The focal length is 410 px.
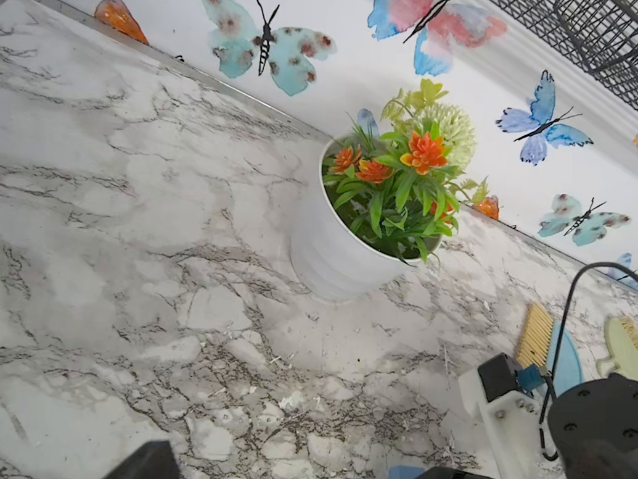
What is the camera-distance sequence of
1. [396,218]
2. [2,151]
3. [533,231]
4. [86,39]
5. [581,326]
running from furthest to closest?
[533,231] > [581,326] > [86,39] > [2,151] > [396,218]

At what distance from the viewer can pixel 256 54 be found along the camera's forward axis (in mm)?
500

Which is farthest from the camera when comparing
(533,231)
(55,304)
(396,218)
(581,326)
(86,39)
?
(533,231)

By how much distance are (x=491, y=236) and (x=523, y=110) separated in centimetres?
17.7

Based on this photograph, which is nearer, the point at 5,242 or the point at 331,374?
the point at 5,242

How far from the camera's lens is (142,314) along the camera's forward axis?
0.344 m

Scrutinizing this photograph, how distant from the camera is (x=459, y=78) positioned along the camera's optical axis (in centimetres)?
48.6

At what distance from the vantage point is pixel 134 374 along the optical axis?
322mm

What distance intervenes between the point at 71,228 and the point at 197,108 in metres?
0.181

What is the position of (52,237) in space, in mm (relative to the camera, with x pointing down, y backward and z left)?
(-2, -345, 199)

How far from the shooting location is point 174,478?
105 mm

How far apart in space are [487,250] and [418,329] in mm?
194

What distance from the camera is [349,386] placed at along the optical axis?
386 millimetres

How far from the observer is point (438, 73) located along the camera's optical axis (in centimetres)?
48.5

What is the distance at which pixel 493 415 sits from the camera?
0.274 m

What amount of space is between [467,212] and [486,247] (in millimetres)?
56

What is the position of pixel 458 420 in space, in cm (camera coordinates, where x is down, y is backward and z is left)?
(17.3, -41.6, -14.6)

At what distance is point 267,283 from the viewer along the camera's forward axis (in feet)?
1.318

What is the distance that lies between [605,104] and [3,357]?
64.4cm

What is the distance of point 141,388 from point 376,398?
0.199 m

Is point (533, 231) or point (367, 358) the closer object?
point (367, 358)

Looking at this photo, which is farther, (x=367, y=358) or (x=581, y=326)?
(x=581, y=326)

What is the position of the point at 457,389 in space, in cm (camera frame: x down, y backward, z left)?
(15.0, -43.3, -15.0)
